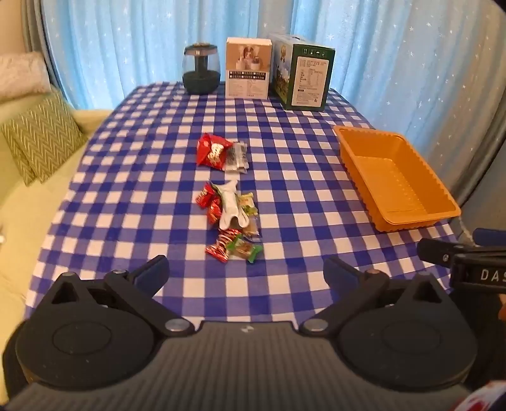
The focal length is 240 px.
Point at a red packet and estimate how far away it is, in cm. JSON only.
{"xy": [211, 147], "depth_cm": 44.4}
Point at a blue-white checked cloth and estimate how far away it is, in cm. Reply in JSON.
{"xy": [129, 209], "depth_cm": 37.3}
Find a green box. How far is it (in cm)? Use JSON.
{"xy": [301, 67], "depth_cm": 55.6}
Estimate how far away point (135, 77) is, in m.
0.982
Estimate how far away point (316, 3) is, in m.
0.642
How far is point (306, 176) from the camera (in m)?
0.456
